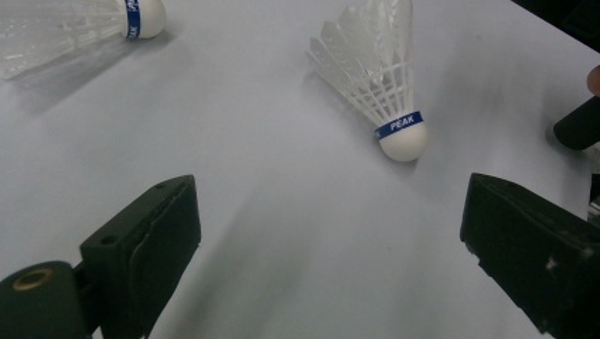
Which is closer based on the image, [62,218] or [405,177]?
[62,218]

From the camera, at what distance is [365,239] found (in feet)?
0.50

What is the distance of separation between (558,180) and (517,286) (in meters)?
0.18

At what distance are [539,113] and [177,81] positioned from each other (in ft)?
0.83

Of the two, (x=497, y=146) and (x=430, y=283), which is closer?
(x=430, y=283)

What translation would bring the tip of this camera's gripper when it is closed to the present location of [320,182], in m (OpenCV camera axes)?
(0.001, -0.001, 0.047)

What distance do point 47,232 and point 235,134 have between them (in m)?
0.09

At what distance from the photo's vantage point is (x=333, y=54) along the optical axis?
157 mm

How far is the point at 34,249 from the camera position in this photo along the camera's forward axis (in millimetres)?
119

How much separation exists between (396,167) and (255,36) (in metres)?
0.12

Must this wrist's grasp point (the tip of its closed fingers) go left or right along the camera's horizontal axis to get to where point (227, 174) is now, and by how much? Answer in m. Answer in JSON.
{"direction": "left", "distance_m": 0.045}

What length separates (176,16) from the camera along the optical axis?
18.9cm

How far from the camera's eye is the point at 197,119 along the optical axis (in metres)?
0.16

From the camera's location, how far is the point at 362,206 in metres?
0.16

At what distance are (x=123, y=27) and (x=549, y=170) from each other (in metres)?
0.27

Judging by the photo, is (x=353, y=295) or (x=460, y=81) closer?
(x=353, y=295)

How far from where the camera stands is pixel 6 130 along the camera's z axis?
0.14 m

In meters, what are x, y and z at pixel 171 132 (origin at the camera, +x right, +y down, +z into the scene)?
(-0.065, -0.019, 0.154)

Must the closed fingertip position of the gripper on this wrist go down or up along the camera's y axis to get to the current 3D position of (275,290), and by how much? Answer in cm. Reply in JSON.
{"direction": "down", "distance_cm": 4.5}

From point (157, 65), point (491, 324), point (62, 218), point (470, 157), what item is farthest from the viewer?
point (470, 157)

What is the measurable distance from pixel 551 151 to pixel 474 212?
18.3 cm

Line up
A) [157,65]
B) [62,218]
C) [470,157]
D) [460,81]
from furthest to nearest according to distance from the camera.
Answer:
[460,81]
[470,157]
[157,65]
[62,218]

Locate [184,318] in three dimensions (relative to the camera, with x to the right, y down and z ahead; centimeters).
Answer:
(-4.6, 5.9, 12.0)

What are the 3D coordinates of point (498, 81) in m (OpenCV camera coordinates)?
(0.151, -0.067, 0.232)

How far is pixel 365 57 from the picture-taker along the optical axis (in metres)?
0.15

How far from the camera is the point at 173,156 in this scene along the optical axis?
0.15 meters

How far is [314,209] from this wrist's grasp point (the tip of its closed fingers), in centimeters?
4.2
